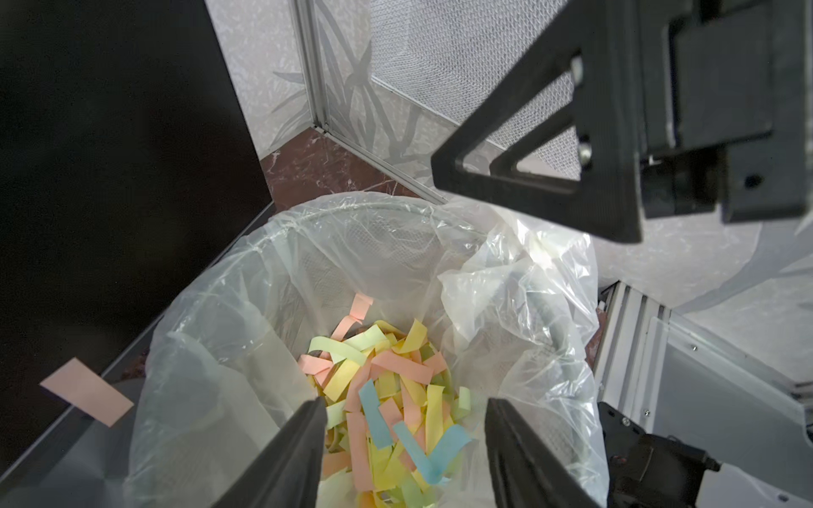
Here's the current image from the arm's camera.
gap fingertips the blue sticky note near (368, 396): 25.3 cm.
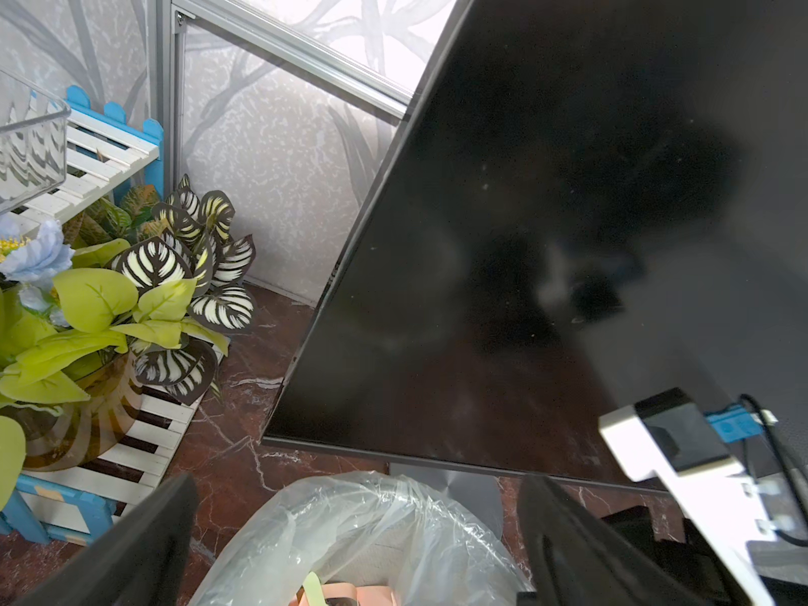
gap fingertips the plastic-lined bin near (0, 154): 24.4 cm.
